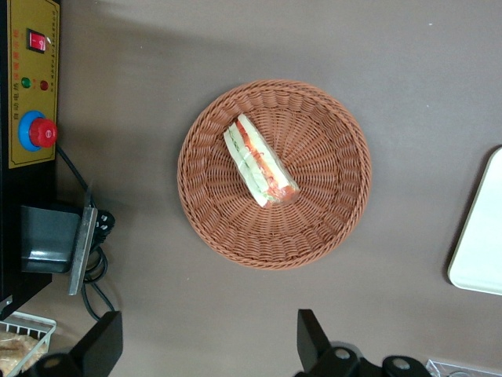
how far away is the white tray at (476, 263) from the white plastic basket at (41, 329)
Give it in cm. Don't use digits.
eighty-two centimetres
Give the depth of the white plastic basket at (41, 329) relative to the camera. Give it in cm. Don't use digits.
fifty-seven centimetres
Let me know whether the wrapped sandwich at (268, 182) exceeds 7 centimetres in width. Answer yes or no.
no
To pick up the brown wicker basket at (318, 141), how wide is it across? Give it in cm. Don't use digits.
twenty-nine centimetres
